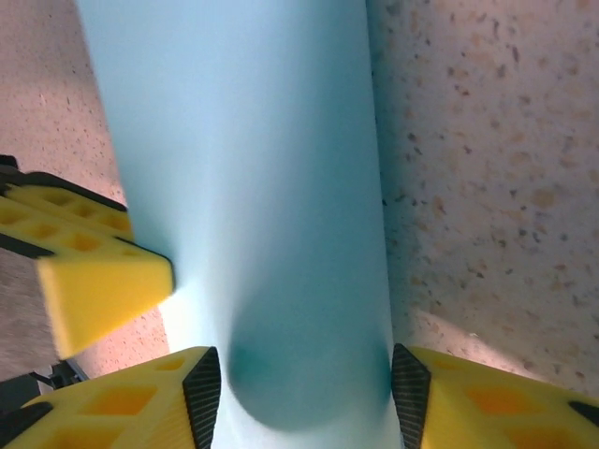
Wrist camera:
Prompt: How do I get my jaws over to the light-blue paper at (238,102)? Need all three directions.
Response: Left by 1.6 cm / up by 6.1 cm / forward by 2.2 cm.

